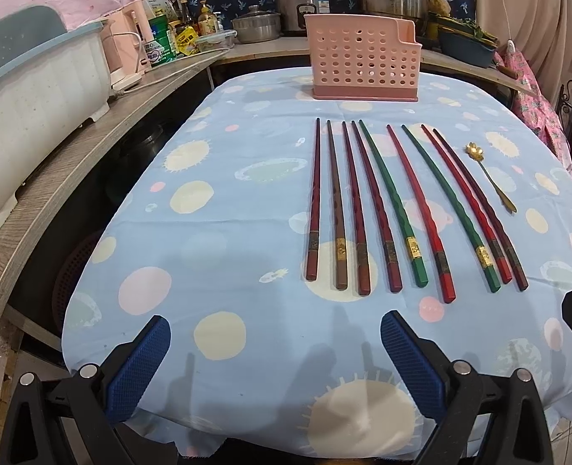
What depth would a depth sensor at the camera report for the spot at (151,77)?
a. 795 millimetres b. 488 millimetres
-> b
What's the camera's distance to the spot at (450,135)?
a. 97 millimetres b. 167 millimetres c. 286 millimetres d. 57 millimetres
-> c
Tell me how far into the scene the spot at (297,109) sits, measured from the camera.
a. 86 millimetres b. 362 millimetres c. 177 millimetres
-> b
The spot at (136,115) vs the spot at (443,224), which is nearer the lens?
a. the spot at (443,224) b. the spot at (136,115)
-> a
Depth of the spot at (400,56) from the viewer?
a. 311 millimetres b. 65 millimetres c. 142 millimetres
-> a
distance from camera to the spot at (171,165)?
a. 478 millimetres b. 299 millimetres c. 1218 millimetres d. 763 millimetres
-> b
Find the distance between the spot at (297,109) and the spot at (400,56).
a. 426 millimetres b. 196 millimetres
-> b
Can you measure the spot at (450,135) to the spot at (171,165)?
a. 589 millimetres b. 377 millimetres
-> b
